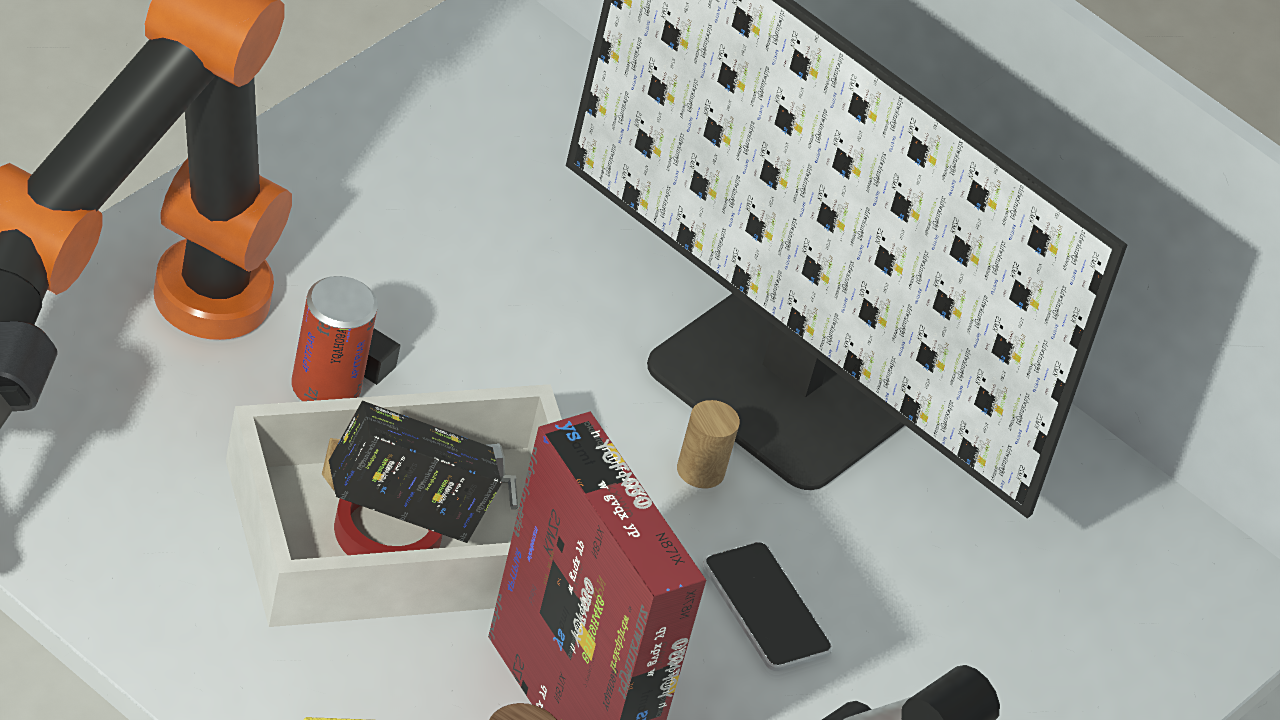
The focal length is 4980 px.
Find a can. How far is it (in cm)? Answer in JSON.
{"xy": [334, 340], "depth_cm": 458.3}
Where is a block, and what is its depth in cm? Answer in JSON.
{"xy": [381, 357], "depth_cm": 467.4}
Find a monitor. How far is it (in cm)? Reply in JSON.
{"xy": [842, 244], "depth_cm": 460.6}
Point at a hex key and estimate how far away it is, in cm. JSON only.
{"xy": [512, 490], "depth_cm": 461.8}
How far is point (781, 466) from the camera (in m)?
4.698
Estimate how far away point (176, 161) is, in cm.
583.9
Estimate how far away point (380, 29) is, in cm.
605.4
